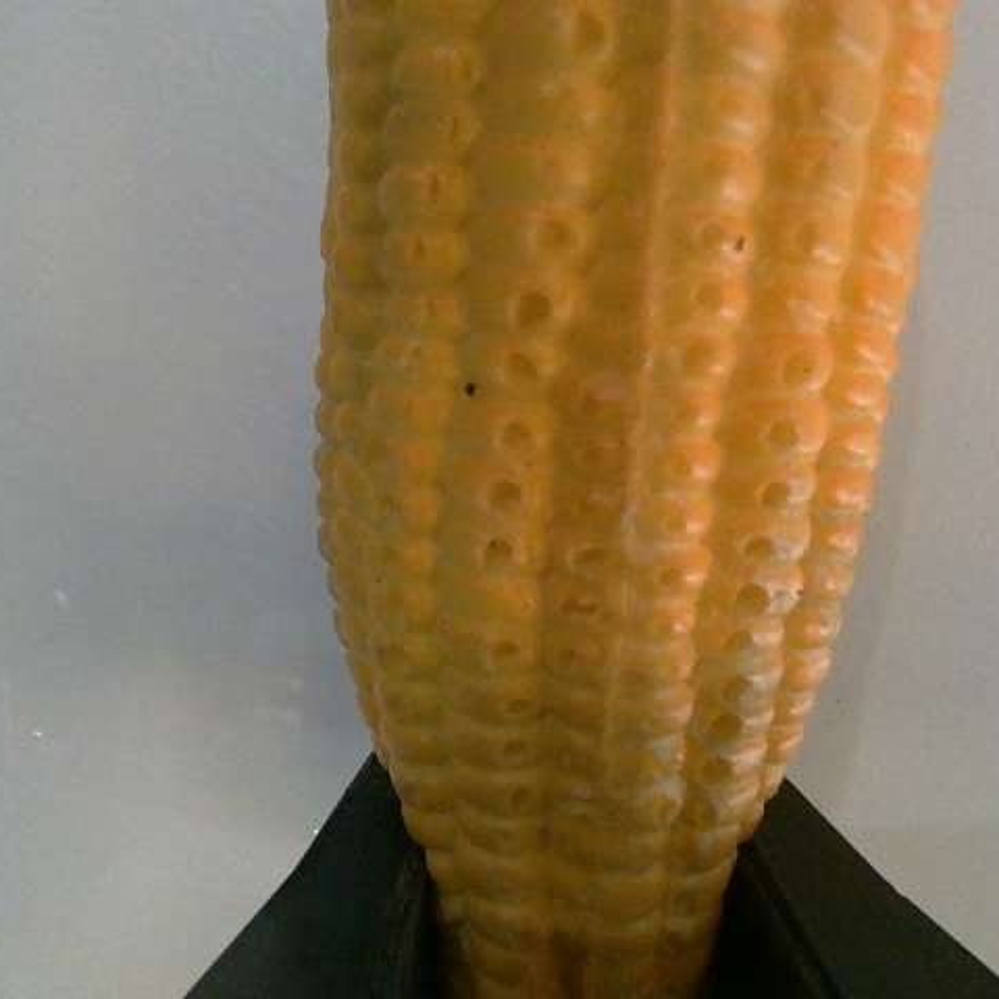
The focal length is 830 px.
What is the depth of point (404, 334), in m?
0.060
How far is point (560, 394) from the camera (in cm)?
5.8
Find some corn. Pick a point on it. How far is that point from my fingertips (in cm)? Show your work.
Where the fingertips would meet: at (552, 695), depth ≈ 10.0 cm
Corn: at (610, 477), depth ≈ 5.8 cm
Forward = object depth − fingertip depth = 5.8 − 10.0 = -4.2 cm
Right of the fingertips ≈ 0.1 cm
Down from the fingertips ≈ -2.5 cm
Straight-line distance = √(forward² + right² + down²) = √((-4.2)² + 0.1² + (-2.5)²) = 4.9 cm
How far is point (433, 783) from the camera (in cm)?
6.5
